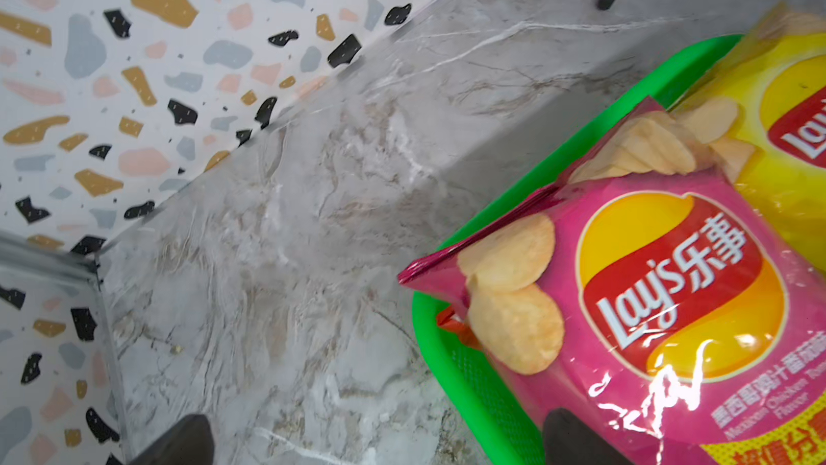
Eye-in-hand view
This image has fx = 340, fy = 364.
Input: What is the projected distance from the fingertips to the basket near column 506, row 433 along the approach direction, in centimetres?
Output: 9.7 cm along the approach axis.
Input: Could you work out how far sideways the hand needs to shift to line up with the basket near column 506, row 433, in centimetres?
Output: Roughly 9.4 cm to the right.
